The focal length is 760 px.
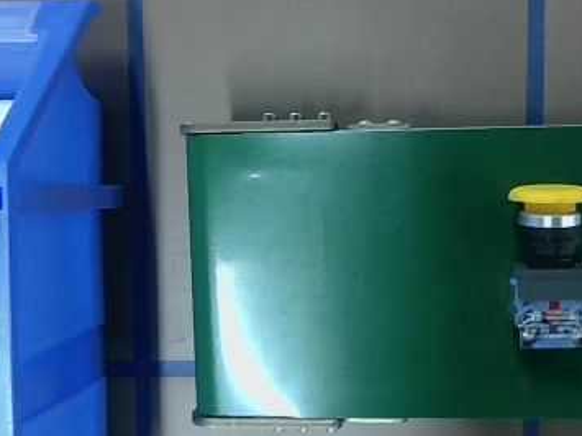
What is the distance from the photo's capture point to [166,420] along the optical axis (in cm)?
48.3

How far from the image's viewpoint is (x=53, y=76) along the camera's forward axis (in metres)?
0.39

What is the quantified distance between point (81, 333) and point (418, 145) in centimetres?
22.0

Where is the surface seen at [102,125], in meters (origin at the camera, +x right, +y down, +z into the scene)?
(-0.115, -0.057, 0.479)

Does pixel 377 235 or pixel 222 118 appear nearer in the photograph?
pixel 377 235

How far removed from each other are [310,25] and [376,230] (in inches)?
5.61

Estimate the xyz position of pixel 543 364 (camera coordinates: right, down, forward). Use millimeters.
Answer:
(130, 76, 380)

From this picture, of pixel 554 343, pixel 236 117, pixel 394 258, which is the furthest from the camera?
pixel 236 117

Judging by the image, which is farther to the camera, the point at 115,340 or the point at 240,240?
the point at 115,340

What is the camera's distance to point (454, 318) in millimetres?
386

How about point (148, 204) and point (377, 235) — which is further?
point (148, 204)

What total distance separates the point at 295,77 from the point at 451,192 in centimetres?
13.1

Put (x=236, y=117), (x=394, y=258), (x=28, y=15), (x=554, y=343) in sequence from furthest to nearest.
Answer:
(x=236, y=117) → (x=28, y=15) → (x=394, y=258) → (x=554, y=343)

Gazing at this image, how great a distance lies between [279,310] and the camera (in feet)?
1.31

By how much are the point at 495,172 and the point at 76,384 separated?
0.850ft

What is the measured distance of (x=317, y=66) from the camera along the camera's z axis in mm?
458

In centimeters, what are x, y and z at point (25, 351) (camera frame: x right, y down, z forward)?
(-12.6, 6.4, 37.3)

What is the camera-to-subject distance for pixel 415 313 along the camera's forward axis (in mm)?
389

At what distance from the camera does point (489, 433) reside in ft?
1.49

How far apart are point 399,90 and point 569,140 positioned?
0.12m

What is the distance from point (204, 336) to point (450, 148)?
0.530ft

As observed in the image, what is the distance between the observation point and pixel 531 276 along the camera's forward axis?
0.36m

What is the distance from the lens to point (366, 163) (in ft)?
1.27
